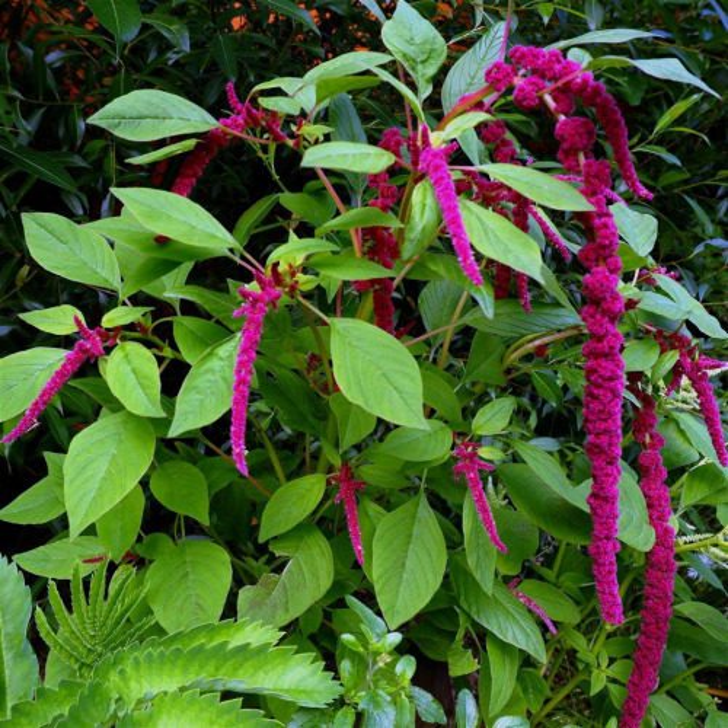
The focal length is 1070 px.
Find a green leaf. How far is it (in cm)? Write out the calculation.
Position in the image: (408, 561)
Edge pixels: (395, 628), (421, 492)
Size in pixels = √((421 − 395)² + (628 − 492)²) = 138 px
True size ≈ 12.7 cm
Depth = focal length × true size / size in pixels = 1070 × 12.7 / 138 = 98.5 cm
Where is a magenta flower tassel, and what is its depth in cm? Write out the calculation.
Position in the image: (602, 383)
Edge pixels: (597, 165), (606, 619)
Size in pixels = √((606 − 597)² + (619 − 165)²) = 454 px
True size ≈ 36.5 cm
Depth = focal length × true size / size in pixels = 1070 × 36.5 / 454 = 86.0 cm
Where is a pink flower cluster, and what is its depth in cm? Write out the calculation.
Position in the image: (248, 358)
Edge pixels: (240, 472), (259, 274)
Size in pixels = √((259 − 240)² + (472 − 274)²) = 199 px
True size ≈ 15.5 cm
Depth = focal length × true size / size in pixels = 1070 × 15.5 / 199 = 83.3 cm
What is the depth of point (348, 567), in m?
1.115
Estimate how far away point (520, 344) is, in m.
1.099
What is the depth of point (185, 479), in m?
1.008
